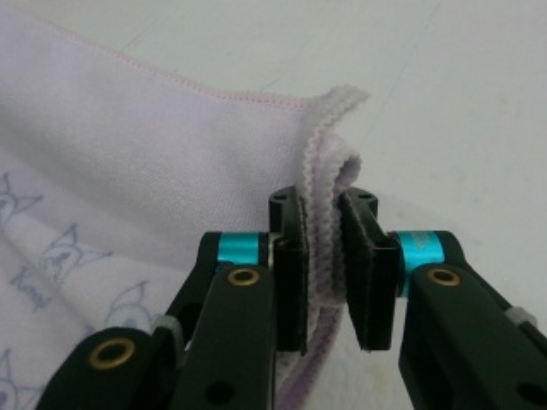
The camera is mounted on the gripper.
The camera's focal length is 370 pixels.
[request] In this picture, how far from the camera is the point at (195, 175)?
a. 8.8 in b. 6.0 in
[reply] b
[request] Depth-wise, how much farther is the point at (141, 120) than the point at (303, 253)?
a. 17.8 in b. 5.9 in c. 10.2 in d. 3.4 in
[reply] d
[request] The point at (313, 224) or the point at (510, 87), which one's closer?
a. the point at (313, 224) b. the point at (510, 87)
[reply] a
[request] The point at (17, 125) is how far from the camera?
a. 4.4 in b. 12.0 in c. 2.7 in d. 7.3 in
[reply] d
[request] Tell me the distance between the camera and the point at (402, 77).
a. 28.2 in b. 16.0 in c. 9.1 in
[reply] c
[request] Distance, the point at (141, 120) to the point at (303, 253)?
a. 4.6 in b. 8.3 in
[reply] a
